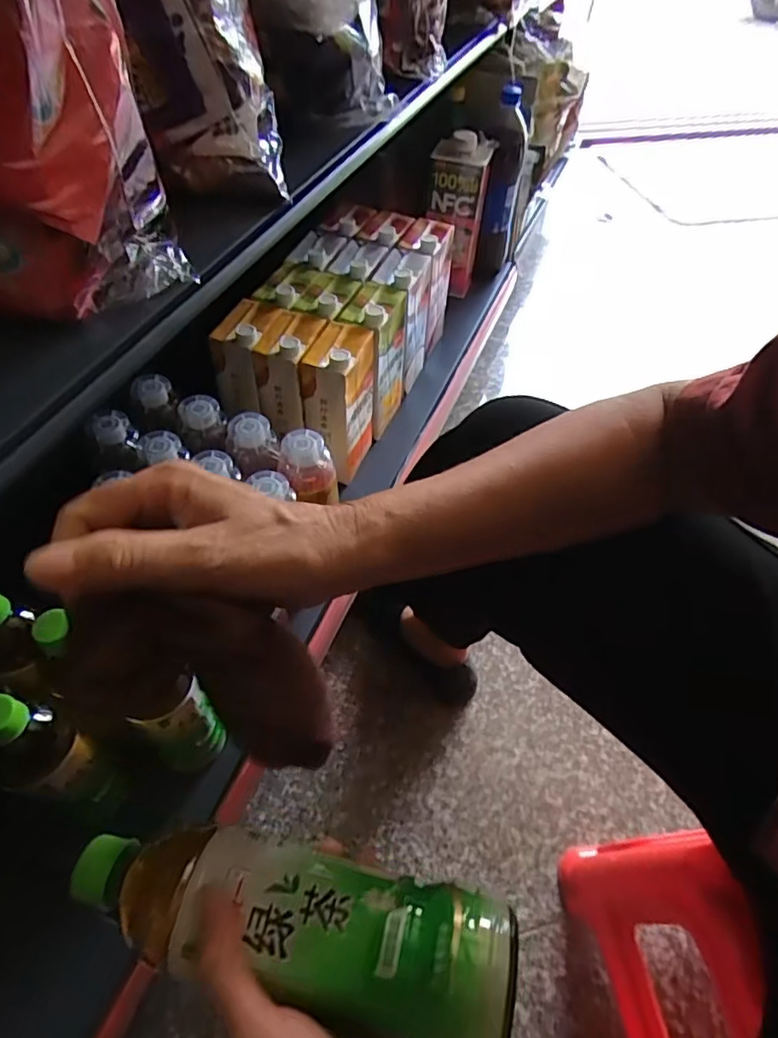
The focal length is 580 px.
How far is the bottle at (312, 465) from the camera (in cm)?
63.6
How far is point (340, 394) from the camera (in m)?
0.737
